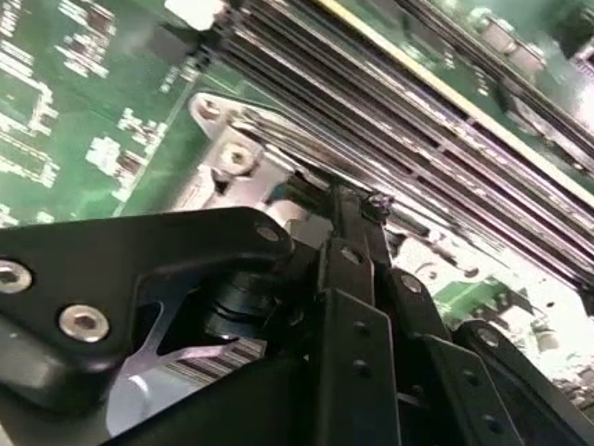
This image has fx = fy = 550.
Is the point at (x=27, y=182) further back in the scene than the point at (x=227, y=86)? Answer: yes
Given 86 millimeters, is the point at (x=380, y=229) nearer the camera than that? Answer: no
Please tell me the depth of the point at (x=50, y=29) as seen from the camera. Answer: approx. 136 millimeters
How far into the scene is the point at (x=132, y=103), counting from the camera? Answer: approx. 147 millimeters
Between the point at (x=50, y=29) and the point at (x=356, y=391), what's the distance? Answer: approx. 115 millimeters
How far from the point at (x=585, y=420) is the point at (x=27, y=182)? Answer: approx. 160 millimeters
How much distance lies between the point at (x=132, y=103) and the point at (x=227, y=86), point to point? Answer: approx. 27 millimeters
